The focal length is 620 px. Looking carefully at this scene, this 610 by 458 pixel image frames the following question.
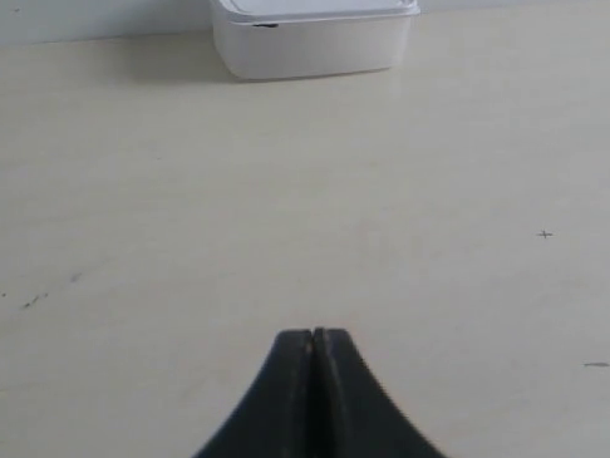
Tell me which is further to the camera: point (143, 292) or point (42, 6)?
point (42, 6)

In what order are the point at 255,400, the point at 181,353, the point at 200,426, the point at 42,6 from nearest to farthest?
the point at 255,400
the point at 200,426
the point at 181,353
the point at 42,6

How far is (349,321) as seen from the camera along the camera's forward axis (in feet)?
1.132

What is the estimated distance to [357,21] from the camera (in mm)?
543

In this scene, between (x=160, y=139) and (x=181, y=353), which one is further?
(x=160, y=139)

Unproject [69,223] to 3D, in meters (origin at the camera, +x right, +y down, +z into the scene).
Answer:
(-0.150, -0.003, 0.397)

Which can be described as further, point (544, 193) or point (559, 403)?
point (544, 193)

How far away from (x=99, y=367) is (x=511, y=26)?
58.3 cm

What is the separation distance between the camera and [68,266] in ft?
1.206

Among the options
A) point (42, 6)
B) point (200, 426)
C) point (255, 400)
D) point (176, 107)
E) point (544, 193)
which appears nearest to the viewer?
point (255, 400)

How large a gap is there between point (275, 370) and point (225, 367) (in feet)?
0.750

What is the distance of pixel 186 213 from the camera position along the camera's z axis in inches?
16.15

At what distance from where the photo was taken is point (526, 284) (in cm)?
37.5

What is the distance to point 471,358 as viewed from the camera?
1.083 ft

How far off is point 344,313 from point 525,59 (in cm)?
40.4

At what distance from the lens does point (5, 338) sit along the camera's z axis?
0.326 metres

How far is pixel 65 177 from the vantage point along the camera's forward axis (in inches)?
17.13

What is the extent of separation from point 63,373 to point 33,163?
0.194 m

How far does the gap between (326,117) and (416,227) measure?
15.2cm

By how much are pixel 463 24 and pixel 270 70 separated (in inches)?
10.25

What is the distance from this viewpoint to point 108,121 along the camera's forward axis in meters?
0.495

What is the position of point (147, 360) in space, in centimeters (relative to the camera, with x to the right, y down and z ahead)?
(-8.0, 6.7, 31.9)

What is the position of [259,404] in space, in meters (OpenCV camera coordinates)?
(-0.006, 0.025, 0.088)
